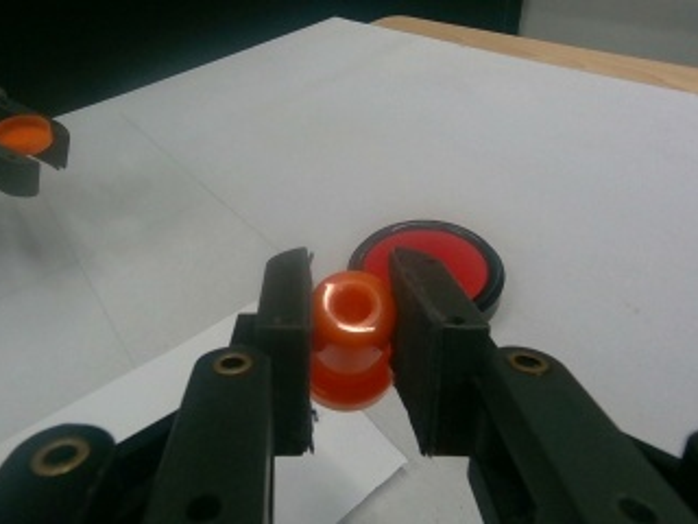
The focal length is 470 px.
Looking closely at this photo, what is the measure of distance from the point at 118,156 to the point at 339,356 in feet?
1.090

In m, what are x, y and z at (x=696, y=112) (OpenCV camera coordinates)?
(0.222, -0.096, 0.323)

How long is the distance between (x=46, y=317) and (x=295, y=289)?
20.5 centimetres

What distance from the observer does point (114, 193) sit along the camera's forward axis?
1.033ft

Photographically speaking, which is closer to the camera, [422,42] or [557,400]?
[557,400]

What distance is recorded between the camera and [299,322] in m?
0.076

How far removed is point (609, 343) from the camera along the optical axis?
7.58 inches

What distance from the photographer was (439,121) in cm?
34.9

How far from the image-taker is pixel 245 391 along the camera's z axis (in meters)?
0.063

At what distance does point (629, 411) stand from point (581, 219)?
0.112 meters

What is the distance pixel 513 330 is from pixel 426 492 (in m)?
0.078

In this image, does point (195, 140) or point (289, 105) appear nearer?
point (195, 140)

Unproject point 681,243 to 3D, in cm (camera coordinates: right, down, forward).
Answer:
(15.3, -0.9, 23.2)

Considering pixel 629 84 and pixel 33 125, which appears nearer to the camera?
pixel 33 125

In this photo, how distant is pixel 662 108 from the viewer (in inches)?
13.03

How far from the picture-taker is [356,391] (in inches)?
3.86

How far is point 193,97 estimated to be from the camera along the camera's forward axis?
428 mm
